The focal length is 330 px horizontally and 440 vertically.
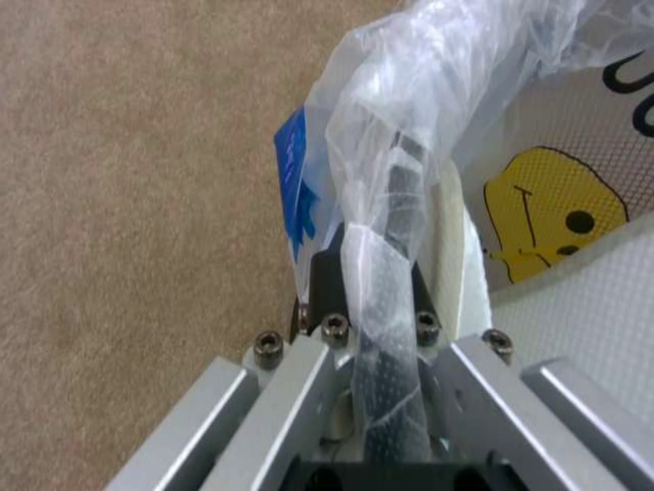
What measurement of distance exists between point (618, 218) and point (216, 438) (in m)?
0.236

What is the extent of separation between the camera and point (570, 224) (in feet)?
0.698

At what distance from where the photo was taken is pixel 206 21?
1.623 feet

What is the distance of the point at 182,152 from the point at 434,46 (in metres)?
0.380

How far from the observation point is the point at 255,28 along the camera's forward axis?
50.8 cm

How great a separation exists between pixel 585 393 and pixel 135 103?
0.505 m

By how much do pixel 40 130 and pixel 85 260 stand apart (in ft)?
0.484

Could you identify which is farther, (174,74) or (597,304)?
(174,74)

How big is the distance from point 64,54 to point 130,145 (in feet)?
0.465

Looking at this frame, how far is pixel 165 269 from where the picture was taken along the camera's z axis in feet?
1.247

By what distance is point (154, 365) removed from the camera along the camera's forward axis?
0.350 m

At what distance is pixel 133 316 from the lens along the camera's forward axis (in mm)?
360

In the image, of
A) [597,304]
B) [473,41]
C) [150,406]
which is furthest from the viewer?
[150,406]

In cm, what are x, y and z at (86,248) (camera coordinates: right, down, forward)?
(-27.1, 0.0, 37.1)

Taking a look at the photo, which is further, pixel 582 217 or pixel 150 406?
pixel 150 406

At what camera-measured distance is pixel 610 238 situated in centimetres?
20.1

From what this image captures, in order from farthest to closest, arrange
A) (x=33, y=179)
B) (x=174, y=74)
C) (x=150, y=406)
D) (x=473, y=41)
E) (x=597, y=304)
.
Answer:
(x=174, y=74) → (x=33, y=179) → (x=150, y=406) → (x=597, y=304) → (x=473, y=41)

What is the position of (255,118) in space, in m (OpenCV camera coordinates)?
(-0.099, -0.135, 0.460)

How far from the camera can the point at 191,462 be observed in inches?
2.63

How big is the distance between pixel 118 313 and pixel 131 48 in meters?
0.285

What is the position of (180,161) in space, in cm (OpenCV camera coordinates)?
(-18.6, -8.3, 42.2)

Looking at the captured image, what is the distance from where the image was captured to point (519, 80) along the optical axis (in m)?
0.161
